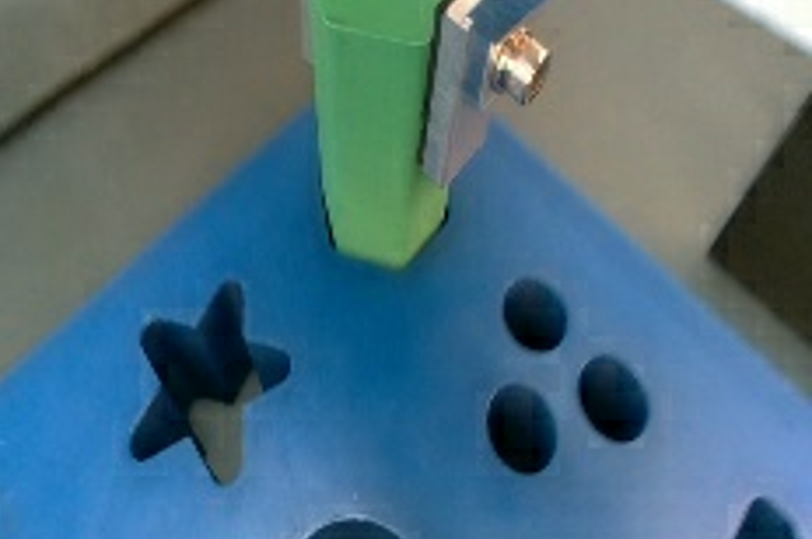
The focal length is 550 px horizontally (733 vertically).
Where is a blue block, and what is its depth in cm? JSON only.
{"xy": [526, 425], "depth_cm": 15.9}
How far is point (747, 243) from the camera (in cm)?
20.7
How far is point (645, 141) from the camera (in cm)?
25.1
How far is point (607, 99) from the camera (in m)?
0.263
